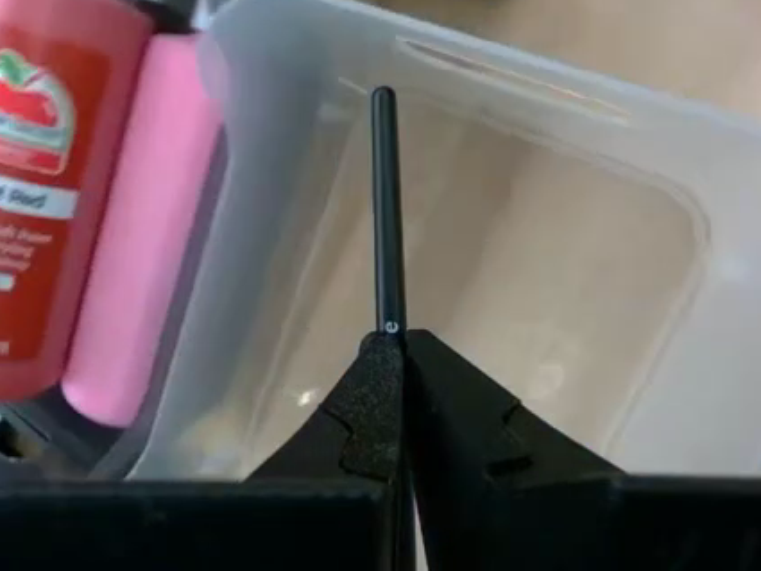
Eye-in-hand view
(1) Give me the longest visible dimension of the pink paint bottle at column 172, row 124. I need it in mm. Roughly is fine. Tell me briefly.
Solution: Somewhere around 131 millimeters.
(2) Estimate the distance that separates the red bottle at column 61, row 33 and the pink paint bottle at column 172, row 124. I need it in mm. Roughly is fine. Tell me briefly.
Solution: About 39 millimeters apart.
